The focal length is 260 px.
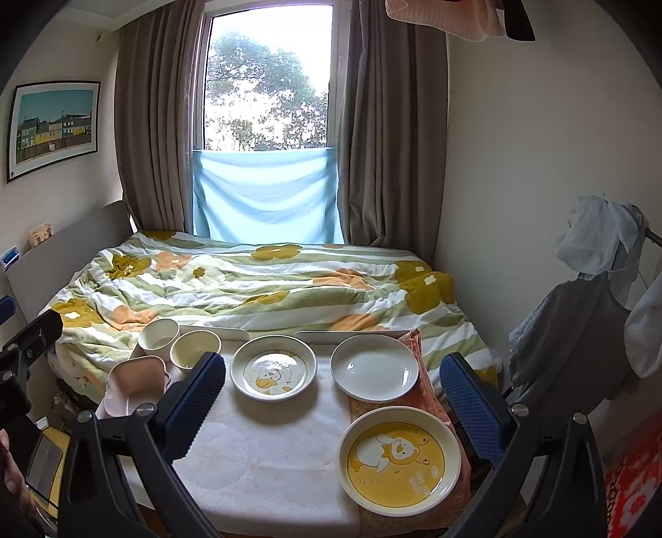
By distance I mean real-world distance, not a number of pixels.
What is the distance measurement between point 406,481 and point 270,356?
36.6cm

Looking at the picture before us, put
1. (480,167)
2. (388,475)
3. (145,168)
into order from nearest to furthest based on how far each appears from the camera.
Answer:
1. (388,475)
2. (480,167)
3. (145,168)

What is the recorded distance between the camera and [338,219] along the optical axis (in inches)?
65.81

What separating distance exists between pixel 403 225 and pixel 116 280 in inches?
63.83

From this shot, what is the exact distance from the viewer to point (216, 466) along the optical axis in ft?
0.953

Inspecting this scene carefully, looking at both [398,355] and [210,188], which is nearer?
[398,355]

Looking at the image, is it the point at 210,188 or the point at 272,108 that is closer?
the point at 272,108

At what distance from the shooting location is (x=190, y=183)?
55.02 inches

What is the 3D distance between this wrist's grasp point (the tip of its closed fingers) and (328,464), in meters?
0.310

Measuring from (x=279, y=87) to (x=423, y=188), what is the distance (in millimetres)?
1109

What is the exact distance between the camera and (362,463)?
1.053 ft

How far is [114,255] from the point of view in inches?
39.37

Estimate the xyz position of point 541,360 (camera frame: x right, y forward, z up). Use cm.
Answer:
(40.4, 34.8, -15.0)

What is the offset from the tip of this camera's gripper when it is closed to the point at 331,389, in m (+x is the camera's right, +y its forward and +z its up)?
(-0.004, 0.327, -0.167)

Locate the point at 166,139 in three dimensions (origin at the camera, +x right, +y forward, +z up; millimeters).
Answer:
(-1010, 1122, 871)

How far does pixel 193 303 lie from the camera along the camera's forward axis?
951 millimetres

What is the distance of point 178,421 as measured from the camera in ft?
0.221

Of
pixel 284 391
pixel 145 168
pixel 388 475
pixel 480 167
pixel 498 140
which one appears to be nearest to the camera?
pixel 388 475

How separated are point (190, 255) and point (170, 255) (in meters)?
0.139

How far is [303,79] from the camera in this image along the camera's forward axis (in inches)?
48.13

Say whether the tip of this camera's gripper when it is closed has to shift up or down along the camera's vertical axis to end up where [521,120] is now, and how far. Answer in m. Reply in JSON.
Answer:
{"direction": "up", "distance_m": 0.646}

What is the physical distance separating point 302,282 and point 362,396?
28.38 inches

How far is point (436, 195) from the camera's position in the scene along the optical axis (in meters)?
1.349

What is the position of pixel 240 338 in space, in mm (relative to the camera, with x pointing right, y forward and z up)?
(-208, 540, -126)

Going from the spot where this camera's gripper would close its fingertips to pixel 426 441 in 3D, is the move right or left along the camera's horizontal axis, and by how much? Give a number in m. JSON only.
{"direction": "right", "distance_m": 0.157}

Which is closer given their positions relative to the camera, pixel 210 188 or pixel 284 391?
pixel 284 391

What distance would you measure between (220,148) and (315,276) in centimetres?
111.0
